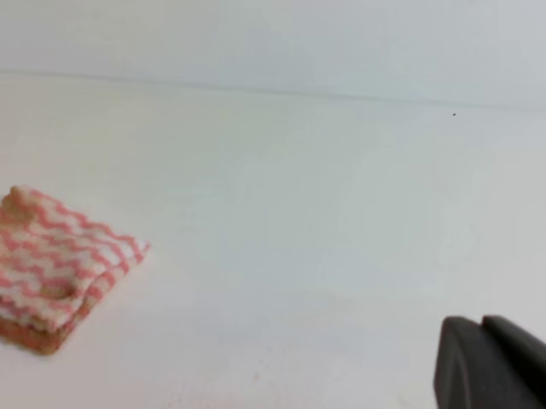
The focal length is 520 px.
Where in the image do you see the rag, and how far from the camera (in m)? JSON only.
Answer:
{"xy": [60, 268], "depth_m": 0.332}

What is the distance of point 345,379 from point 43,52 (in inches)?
17.88

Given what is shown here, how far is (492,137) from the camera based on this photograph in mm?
564

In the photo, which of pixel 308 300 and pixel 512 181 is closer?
pixel 308 300

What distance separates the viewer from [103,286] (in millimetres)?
331

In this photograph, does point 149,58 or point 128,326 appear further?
point 149,58

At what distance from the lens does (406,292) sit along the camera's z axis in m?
0.371

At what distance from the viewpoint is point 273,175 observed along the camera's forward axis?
18.28 inches

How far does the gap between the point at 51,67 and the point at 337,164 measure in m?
0.320

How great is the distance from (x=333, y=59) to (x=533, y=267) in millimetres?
302

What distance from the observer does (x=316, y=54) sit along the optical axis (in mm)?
570

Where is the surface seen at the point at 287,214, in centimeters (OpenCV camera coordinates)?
(2.0, -0.4, 42.3)

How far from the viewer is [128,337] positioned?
310 mm

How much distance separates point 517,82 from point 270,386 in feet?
1.571

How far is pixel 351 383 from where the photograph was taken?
307 mm

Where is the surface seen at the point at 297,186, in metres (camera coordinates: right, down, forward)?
(0.030, -0.030, 0.456)

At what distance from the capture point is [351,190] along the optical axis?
462 millimetres
